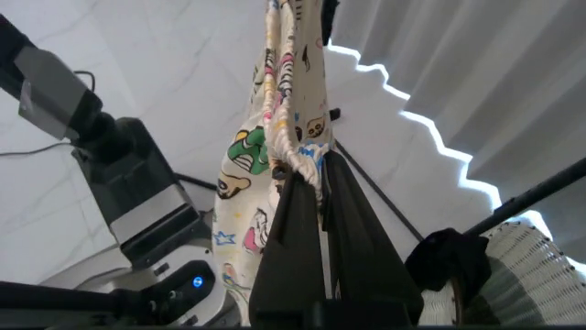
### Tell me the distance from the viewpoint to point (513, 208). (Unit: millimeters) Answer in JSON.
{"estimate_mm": 635}

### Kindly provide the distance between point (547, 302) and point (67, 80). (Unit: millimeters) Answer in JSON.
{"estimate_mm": 1081}

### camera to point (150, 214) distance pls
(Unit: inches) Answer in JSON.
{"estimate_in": 22.0}

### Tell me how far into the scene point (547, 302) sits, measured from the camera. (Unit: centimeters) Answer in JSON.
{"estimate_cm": 68.8}

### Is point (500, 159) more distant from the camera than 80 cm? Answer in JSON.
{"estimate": true}

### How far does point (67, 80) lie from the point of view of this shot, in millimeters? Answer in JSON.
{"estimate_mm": 449}

